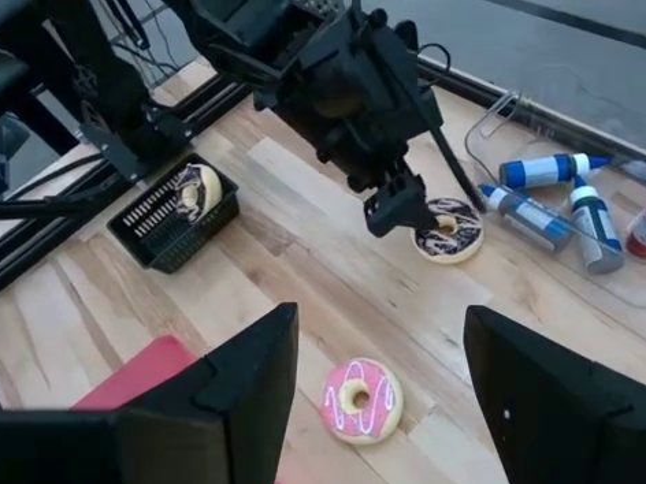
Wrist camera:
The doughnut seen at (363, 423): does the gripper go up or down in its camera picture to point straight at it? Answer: Down
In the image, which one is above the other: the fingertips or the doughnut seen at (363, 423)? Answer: The fingertips
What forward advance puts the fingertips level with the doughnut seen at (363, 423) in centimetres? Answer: 23.8 centimeters
